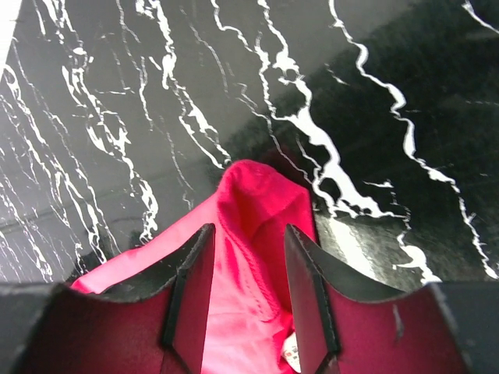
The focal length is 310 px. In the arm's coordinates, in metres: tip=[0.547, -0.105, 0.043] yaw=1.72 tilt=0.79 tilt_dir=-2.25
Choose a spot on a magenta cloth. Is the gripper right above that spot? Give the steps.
Magenta cloth: pixel (253, 202)
Spot straight below the gripper: (263, 221)
Gap right in the image ≈ -0.005 m
Gap up in the image ≈ 0.010 m
Image right, in the arm's axes = (cos(yaw), sin(yaw)) = (cos(1.72), sin(1.72)) = (-0.149, 0.989)
Image up, in the arm's axes = (-sin(yaw), cos(yaw)) = (-0.989, -0.149)
Move = gap right × image right + gap up × image up = -0.005 × (-0.149, 0.989) + 0.010 × (-0.989, -0.149) = (-0.009, -0.006) m
Target = tip + move = (0.547, -0.105) + (-0.009, -0.006) = (0.538, -0.111) m
Distance to move = √((-0.009)² + (-0.006)²) = 0.011 m
Lined up (within 0.02 m)? 0.011 < 0.02, so yes
